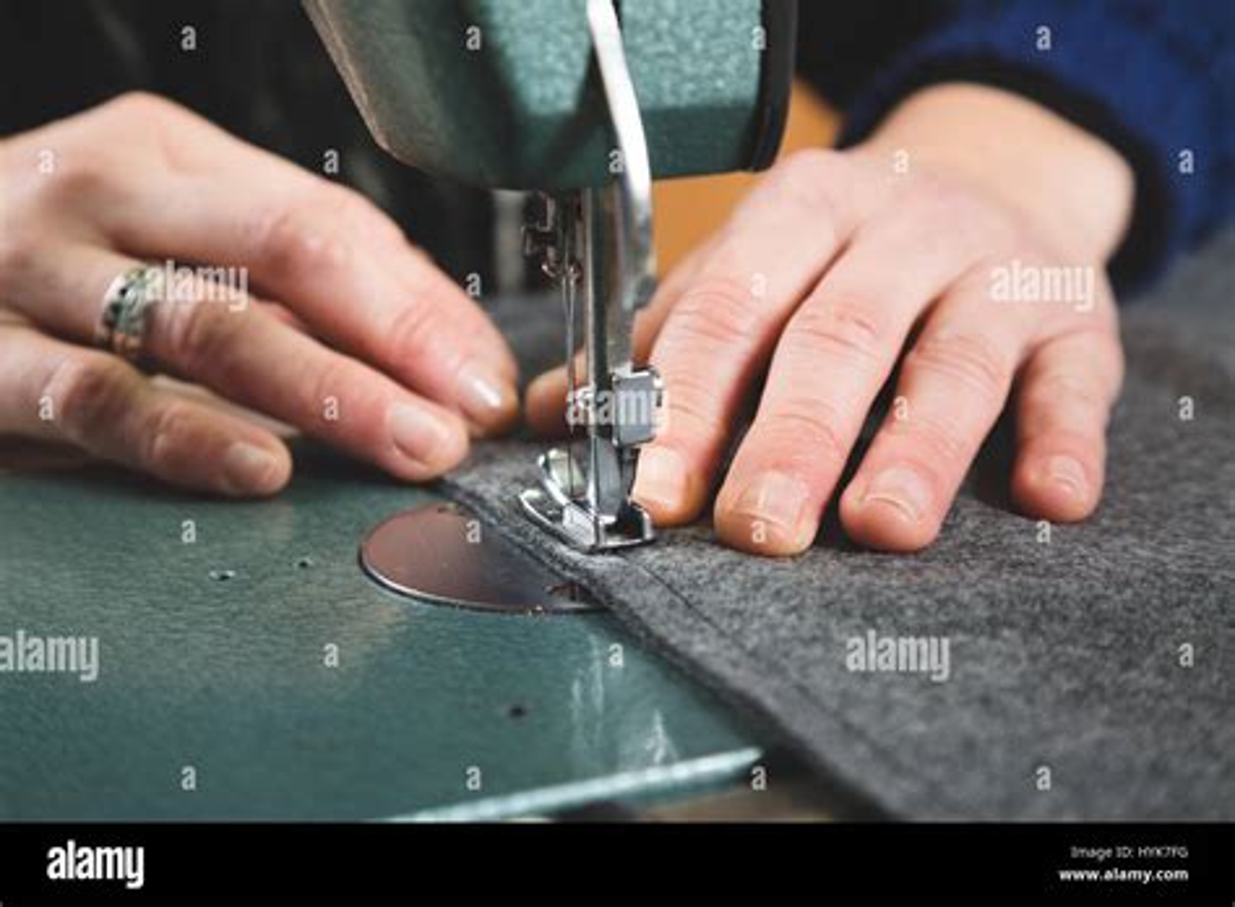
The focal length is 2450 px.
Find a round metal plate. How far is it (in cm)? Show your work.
Location: (462, 564)
Opposite edges: (366, 538), (597, 605)
Apparent size = √((597 − 366)² + (605 − 538)²) = 241 px
Physical size ≈ 4.5 cm
Depth = focal length × physical size / apparent size = 2450 × 4.5 / 241 = 45.7 cm
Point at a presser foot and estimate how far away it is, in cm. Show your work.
Location: (577, 514)
Opposite edges: (527, 488), (644, 543)
Apparent size = √((644 − 527)² + (543 − 488)²) = 129 px
Physical size ≈ 2.4 cm
Depth = focal length × physical size / apparent size = 2450 × 2.4 / 129 = 45.6 cm
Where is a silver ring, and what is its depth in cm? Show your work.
Location: (128, 311)
Opposite edges: (113, 350), (147, 267)
Apparent size = √((147 − 113)² + (350 − 267)²) = 90 px
Physical size ≈ 1.9 cm
Depth = focal length × physical size / apparent size = 2450 × 1.9 / 90 = 51.7 cm
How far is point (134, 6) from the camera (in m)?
0.648
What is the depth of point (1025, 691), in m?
0.396
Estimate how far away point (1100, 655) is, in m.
0.408
